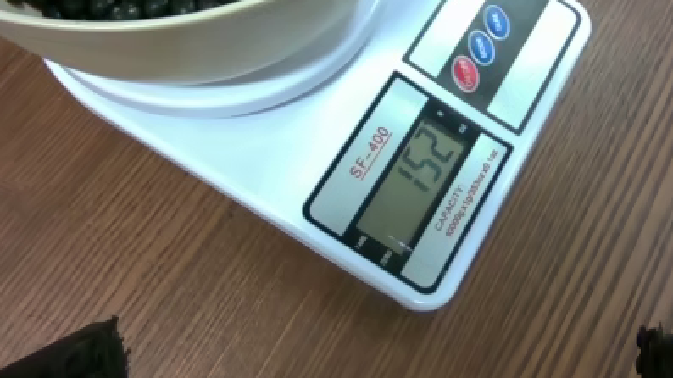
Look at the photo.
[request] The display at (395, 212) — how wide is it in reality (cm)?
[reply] 2.0 centimetres
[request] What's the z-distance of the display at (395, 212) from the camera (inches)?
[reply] 8.0 inches
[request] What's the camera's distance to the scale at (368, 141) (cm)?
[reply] 20.8 centimetres
